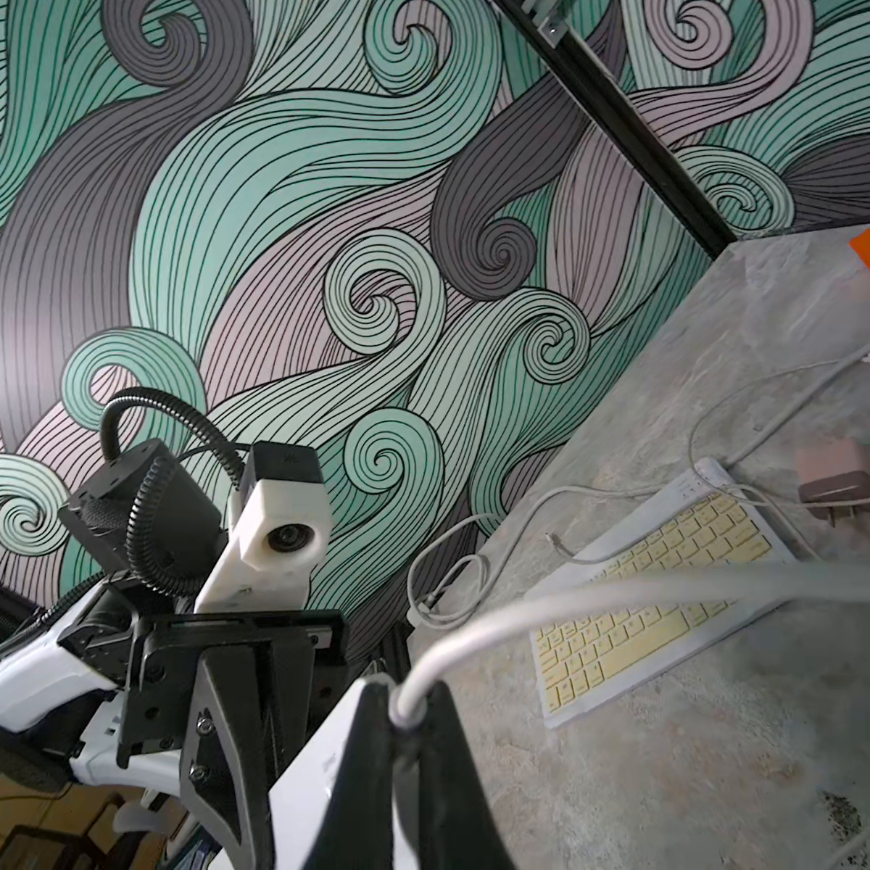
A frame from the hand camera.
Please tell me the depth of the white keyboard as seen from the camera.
44.6 cm

